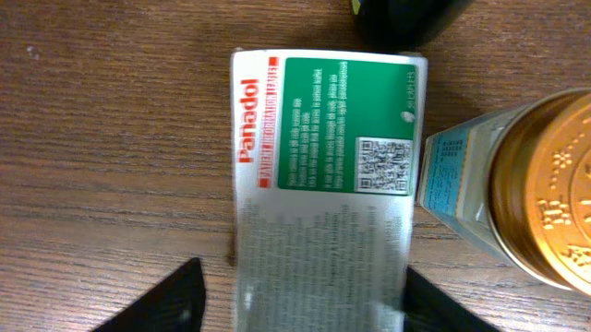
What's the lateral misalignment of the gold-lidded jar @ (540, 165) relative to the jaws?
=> For the gold-lidded jar @ (540, 165): 4.3 centimeters right.
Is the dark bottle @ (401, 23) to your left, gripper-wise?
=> No
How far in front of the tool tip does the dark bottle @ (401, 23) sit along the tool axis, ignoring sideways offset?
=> Still 1.7 centimeters.
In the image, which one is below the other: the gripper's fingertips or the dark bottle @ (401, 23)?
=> The gripper's fingertips appear below the dark bottle @ (401, 23) in the image.
